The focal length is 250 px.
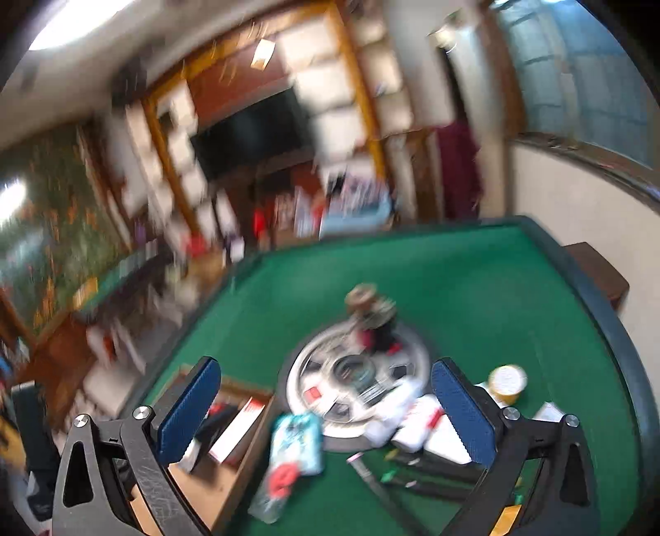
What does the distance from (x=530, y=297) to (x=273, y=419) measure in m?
0.434

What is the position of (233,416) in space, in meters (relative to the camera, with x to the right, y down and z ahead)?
(-0.124, 0.176, 0.294)

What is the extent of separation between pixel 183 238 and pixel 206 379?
130.17 inches

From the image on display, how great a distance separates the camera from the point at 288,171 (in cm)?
216.6

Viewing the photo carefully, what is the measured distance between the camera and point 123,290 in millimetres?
1326

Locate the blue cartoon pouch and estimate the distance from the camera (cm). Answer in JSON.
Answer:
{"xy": [295, 443], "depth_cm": 24.3}

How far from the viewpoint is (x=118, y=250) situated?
2.452 metres

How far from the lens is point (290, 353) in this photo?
15.49 inches

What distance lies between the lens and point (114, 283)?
4.406ft

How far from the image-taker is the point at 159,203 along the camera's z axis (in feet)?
8.446

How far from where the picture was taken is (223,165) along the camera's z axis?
2143 millimetres

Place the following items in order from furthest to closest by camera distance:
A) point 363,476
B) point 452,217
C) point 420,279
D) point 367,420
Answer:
point 452,217, point 420,279, point 367,420, point 363,476

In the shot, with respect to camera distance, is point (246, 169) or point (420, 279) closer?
point (420, 279)

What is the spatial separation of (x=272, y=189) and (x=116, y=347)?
86.03 inches

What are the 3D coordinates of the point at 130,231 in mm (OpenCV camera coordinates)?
(-2641, -732, 2624)

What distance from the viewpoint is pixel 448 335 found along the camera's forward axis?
0.330m

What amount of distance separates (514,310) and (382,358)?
8.91 inches

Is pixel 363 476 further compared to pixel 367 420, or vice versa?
pixel 367 420
